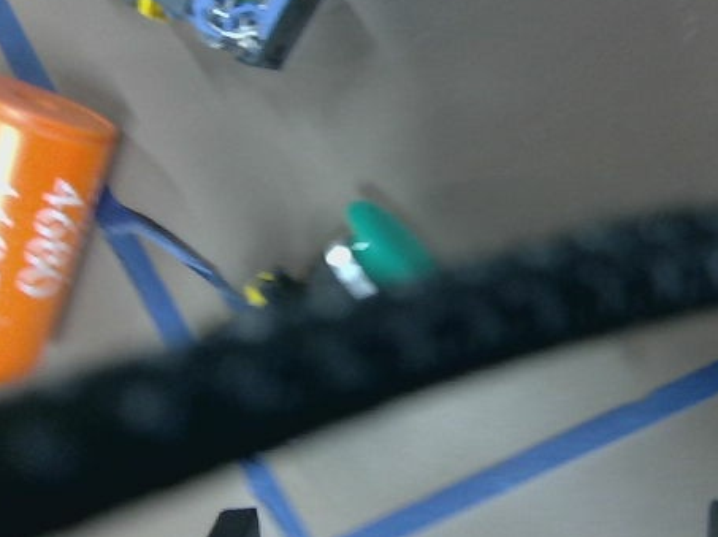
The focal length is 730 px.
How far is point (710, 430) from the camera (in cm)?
20.8
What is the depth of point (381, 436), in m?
0.21
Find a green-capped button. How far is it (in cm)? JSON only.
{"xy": [390, 254], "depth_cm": 20.7}
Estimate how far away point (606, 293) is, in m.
0.20
